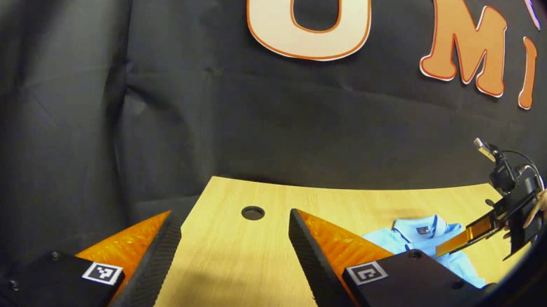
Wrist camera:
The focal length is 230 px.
<question>depth from camera for the surface at <94, 268>
Options: 5.9 cm | 1.5 cm | 3.0 cm</question>
<answer>5.9 cm</answer>
<question>How far does the camera sit from the surface at <233, 134>?
Options: 31.0 cm | 58.5 cm</question>
<answer>58.5 cm</answer>
<question>If I'm looking through this camera, how far away is the surface at <268, 68>?
Options: 98.4 cm | 25.3 cm | 49.8 cm</question>
<answer>49.8 cm</answer>
<question>So how far away from us is the surface at <328, 46> in this picture?
Options: 44.5 cm | 177.1 cm | 111.8 cm | 70.5 cm</question>
<answer>44.5 cm</answer>
